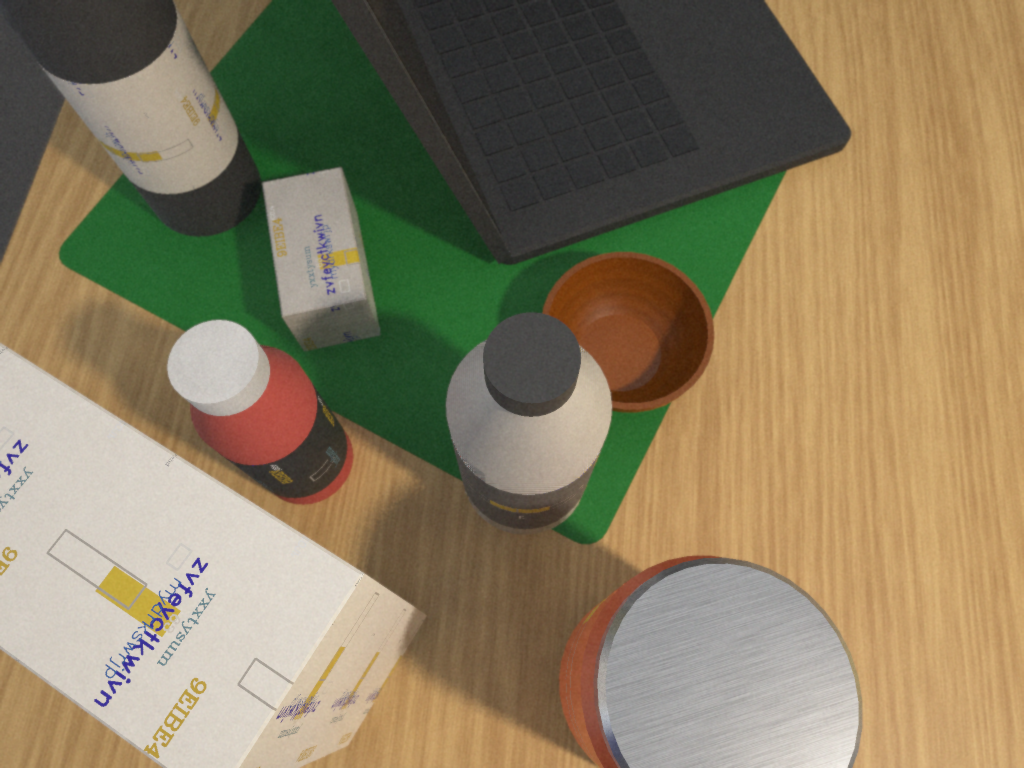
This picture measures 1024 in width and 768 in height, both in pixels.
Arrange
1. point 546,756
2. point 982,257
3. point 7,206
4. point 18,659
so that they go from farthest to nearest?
point 7,206
point 982,257
point 546,756
point 18,659

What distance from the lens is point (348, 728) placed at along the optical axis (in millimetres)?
305

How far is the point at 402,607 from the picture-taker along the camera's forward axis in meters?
0.277

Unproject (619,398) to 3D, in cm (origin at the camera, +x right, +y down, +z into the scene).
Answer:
(5.2, 0.7, 37.4)

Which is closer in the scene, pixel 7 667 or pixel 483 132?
pixel 7 667

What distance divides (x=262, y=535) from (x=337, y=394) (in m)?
0.186

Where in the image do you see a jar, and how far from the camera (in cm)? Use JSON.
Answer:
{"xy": [711, 673], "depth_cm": 21.1}

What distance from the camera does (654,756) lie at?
20.4 centimetres

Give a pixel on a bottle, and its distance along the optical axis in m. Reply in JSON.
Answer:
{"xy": [527, 423], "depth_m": 0.246}

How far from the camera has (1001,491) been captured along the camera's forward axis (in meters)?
0.367

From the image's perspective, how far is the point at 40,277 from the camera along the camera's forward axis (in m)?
0.407

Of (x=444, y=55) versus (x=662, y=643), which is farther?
(x=444, y=55)

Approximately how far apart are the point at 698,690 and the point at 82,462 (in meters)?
0.179

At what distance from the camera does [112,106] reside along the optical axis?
0.320m

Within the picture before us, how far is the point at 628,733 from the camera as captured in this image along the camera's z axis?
206 millimetres

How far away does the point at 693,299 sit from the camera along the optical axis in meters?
0.369

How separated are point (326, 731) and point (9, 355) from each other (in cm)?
15.7

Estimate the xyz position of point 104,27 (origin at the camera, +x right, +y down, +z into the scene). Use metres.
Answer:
(-0.153, -0.134, 0.287)

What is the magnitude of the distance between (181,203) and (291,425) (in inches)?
6.70
